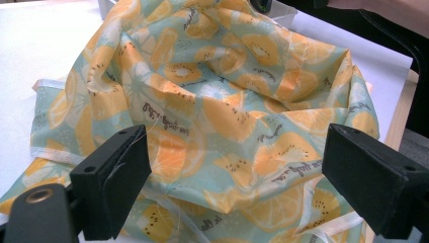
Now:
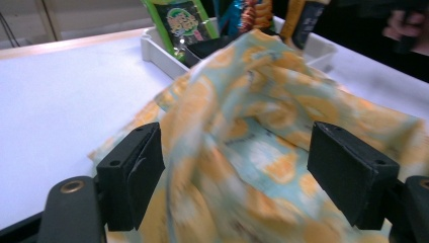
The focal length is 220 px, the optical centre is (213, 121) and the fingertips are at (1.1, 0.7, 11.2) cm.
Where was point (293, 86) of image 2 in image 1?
[237, 26]
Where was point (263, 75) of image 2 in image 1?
[210, 19]
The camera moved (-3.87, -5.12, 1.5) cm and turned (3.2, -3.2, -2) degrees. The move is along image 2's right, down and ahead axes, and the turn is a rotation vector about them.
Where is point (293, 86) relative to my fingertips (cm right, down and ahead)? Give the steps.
In image 1: (237, 26)
Lens distortion: small
Corrected for the turn = (237, 26) rotated by (-3.2, 3.2, 2) degrees = (252, 41)
Parallax in y = 41 - 86 = -45 px
Pixels from centre = 41 - 121 = -80 px
Depth = (focal length × move down - pixels from centre × move ahead) / parallax = (220 × (-5.12) - (-80) × 1.5) / (-45) = (-1126.4 - (-120)) / (-45) = -1006.4 / (-45) = 22.4 cm
Right of the camera = (x - centre x) × depth / focal length = (293 - 213) × 22.4 / 220 = 8.1 cm
Down from the camera = (y - centre y) × depth / focal length = (86 - 121) × 22.4 / 220 = -3.6 cm
Offset = (right, down, depth) - fingertips = (8.1, -3.6, 22.4) - (1.1, 0.7, 11.2) = (7.0, -4.3, 11.2) cm
Would the fingertips close on that exact spot? no
